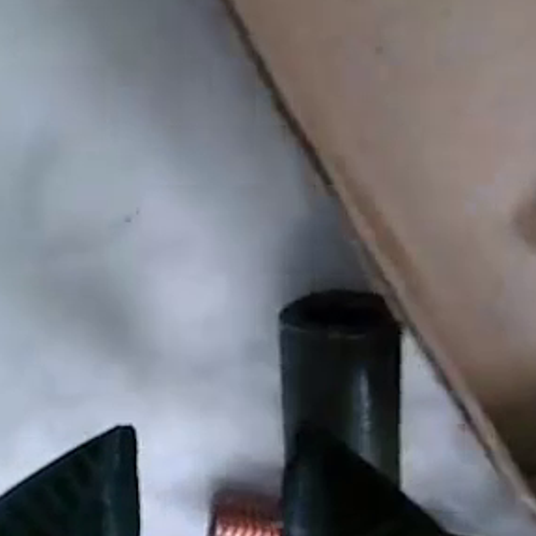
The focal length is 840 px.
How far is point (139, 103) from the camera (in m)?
0.122
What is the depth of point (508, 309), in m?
0.133
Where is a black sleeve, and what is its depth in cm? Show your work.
Position in the image: (340, 374)
Edge pixels: (282, 386), (400, 386)
Span in pixels = 400 − 282 = 118 px
Actual span ≈ 1.7 cm
Distance from the camera = focal length × actual span ÷ span in pixels = 840 × 1.7 ÷ 118 = 12.1 cm
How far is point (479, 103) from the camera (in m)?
0.123
